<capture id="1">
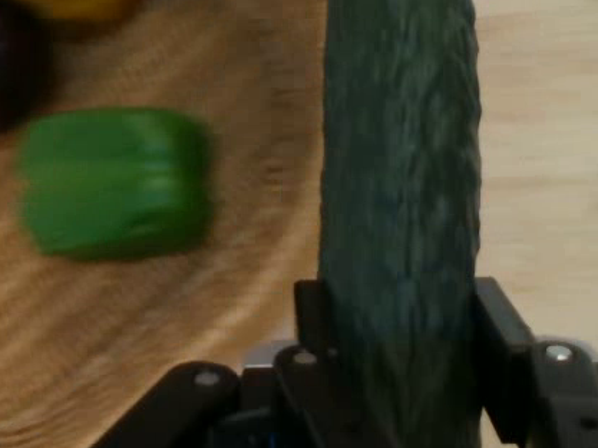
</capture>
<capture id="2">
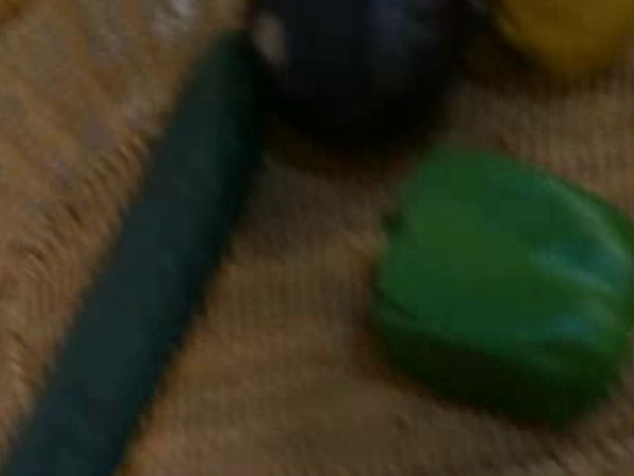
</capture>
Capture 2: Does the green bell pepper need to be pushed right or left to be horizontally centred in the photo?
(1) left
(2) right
1
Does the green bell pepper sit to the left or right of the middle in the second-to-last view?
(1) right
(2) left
2
